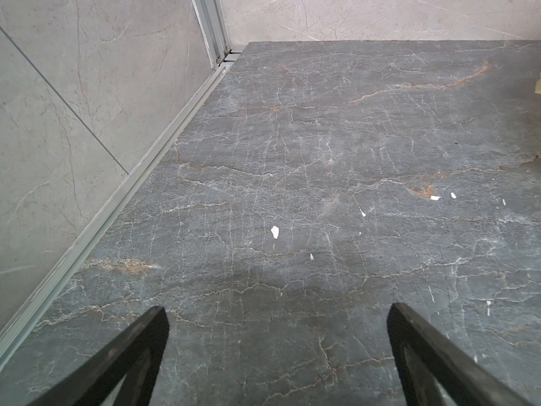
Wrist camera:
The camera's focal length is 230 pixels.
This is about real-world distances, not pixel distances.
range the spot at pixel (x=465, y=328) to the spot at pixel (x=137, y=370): 16.5 centimetres
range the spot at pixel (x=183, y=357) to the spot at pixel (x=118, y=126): 26.9 centimetres
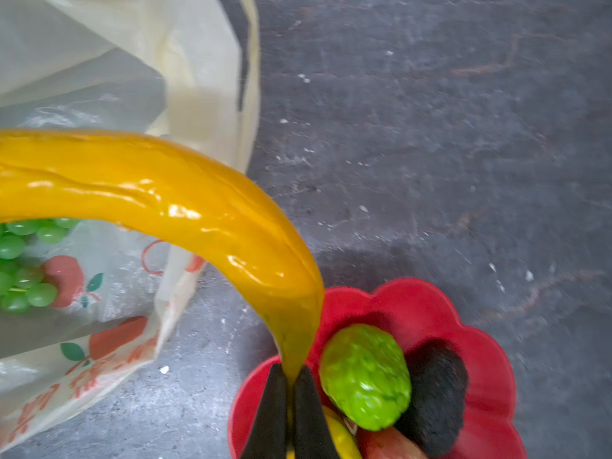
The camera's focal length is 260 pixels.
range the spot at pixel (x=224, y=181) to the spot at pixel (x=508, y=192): 36.1 centimetres
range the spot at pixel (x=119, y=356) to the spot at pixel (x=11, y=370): 8.6 centimetres
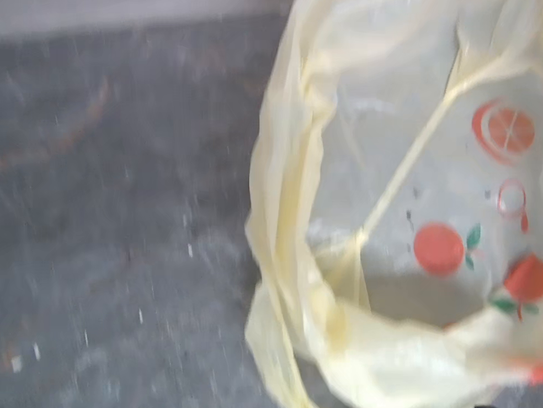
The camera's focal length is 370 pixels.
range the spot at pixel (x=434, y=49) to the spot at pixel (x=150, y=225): 31.2 centimetres
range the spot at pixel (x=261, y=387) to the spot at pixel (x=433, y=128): 26.4 centimetres
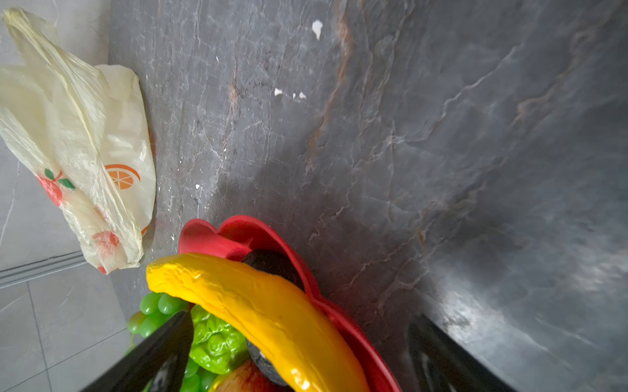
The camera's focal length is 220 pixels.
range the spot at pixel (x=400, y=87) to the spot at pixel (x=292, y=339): 12.9 centimetres
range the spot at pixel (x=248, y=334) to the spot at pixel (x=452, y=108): 14.3 centimetres
